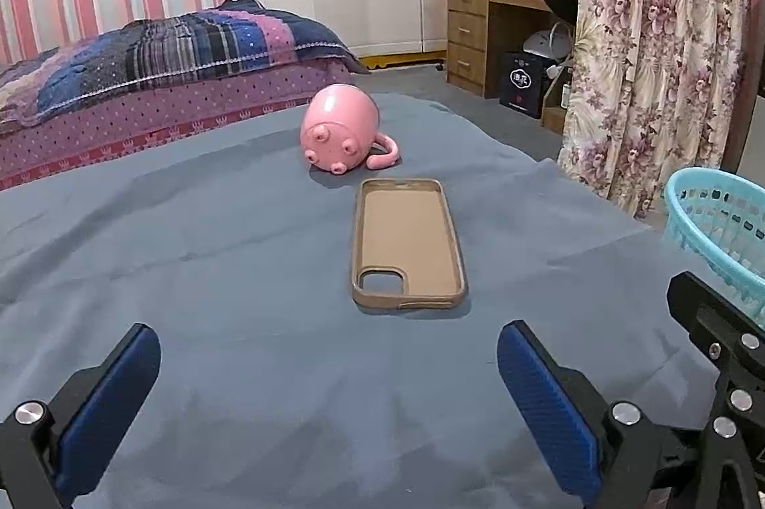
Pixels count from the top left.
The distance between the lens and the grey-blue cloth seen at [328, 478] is 6.5 in.
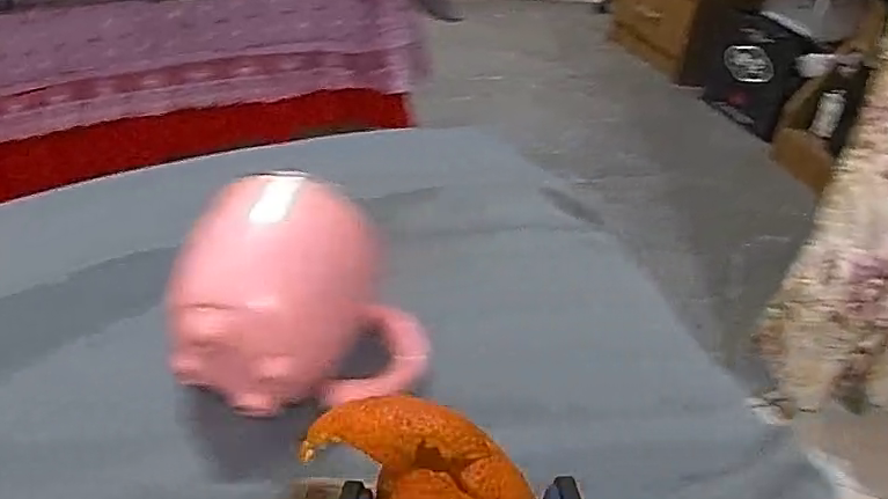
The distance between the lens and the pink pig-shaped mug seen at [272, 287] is 9.8 in.
